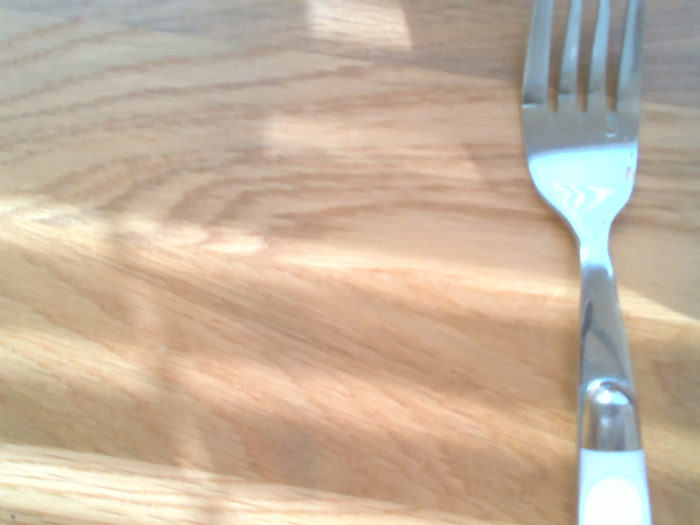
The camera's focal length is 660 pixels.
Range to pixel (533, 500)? Approx. 15.0 centimetres.
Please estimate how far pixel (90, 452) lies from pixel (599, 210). Approx. 12.7 centimetres.
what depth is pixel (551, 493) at Approx. 15.0 centimetres.
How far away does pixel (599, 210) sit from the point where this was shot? Approx. 14.8 centimetres.
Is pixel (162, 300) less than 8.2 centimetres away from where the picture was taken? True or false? False.
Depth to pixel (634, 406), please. Approx. 14.7 centimetres.
